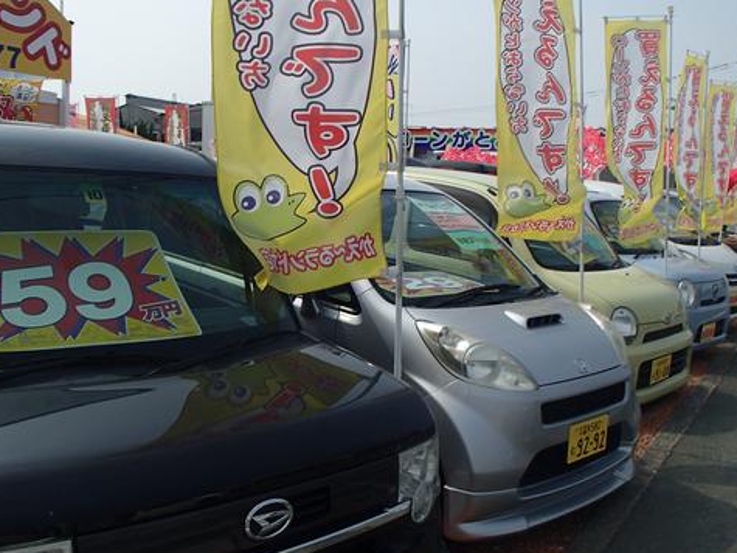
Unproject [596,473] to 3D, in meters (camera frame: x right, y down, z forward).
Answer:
(1.16, 1.00, 3.72)

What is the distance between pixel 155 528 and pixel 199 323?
1015 mm

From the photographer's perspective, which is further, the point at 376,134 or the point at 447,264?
the point at 447,264

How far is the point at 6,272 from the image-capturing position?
2365mm

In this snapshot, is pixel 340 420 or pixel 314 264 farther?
pixel 314 264

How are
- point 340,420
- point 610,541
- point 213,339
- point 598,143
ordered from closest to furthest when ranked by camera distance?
point 340,420 → point 213,339 → point 610,541 → point 598,143

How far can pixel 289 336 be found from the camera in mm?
2773

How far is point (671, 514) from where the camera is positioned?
410 centimetres

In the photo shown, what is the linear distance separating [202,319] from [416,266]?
2.02 meters

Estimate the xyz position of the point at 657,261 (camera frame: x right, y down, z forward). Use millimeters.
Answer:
(3066, -157, 7771)

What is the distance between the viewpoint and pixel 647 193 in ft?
25.3

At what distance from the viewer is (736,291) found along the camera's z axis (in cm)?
910

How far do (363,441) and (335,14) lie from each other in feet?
6.77

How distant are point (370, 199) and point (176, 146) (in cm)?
90

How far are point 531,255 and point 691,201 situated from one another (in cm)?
455

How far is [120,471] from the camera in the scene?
1.69 metres

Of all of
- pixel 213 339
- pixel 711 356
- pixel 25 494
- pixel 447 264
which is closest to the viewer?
pixel 25 494

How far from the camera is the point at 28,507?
5.14 feet

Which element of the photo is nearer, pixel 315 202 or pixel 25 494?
pixel 25 494

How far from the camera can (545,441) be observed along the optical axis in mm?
3423

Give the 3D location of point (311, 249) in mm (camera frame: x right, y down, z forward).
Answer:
(-251, -119, 3217)

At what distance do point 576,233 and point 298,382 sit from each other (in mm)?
4274

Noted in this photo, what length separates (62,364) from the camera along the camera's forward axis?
2.18m
